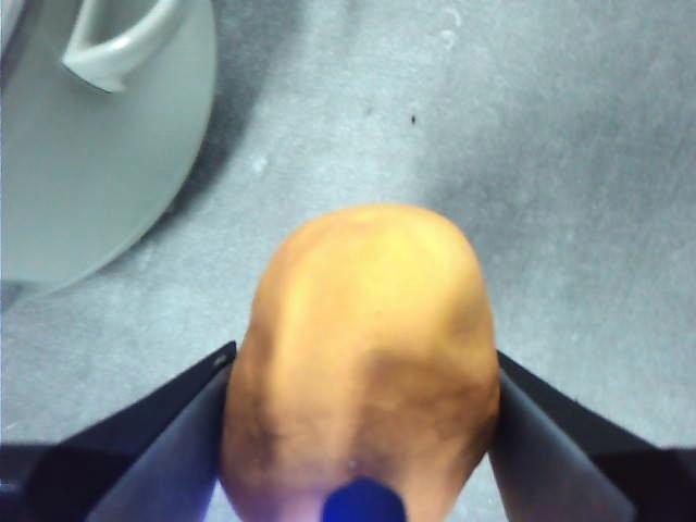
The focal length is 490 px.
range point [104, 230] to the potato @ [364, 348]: 0.177 meters
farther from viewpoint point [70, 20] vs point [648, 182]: point [648, 182]
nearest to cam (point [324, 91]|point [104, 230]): point [104, 230]
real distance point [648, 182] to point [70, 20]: 0.255 meters
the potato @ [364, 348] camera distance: 0.084 meters
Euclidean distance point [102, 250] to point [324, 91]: 0.139 meters
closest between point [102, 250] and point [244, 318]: point [102, 250]
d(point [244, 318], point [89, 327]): 0.089 meters
